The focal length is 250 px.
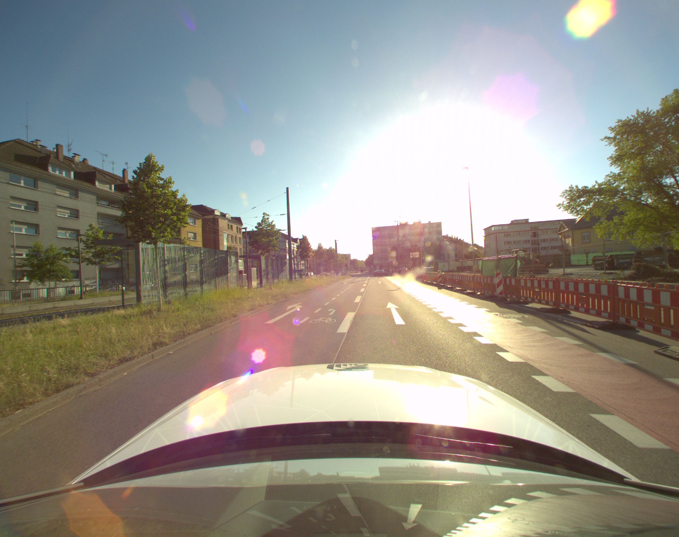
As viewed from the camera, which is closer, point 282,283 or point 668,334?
point 668,334

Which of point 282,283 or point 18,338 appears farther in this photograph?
point 282,283

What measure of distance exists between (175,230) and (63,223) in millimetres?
38579

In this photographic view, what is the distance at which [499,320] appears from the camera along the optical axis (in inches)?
285

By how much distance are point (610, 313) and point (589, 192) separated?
36.2 m

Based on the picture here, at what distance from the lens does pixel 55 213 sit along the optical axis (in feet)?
107

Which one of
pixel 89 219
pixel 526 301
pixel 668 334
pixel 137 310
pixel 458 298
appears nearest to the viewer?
pixel 668 334

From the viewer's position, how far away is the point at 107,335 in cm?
543

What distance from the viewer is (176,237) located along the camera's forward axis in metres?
9.58

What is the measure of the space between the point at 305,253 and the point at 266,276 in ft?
26.7

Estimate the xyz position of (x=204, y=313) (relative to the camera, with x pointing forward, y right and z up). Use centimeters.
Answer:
(907, -498, -165)

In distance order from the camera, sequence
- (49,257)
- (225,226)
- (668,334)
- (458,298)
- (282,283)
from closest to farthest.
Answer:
(668,334) < (458,298) < (282,283) < (49,257) < (225,226)

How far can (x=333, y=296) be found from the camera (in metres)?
15.5

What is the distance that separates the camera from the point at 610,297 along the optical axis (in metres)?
6.25

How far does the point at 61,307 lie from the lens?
14.8 meters

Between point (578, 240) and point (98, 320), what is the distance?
275 feet

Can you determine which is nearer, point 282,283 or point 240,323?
point 240,323

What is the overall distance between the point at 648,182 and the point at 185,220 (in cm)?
5066

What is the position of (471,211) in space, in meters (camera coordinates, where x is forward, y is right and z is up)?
(22.32, 11.18, 4.79)

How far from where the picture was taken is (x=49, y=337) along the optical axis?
559 centimetres

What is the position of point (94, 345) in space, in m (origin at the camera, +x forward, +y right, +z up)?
(4.93, -4.85, -1.50)

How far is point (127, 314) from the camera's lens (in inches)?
330

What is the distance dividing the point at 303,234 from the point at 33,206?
33.0 metres
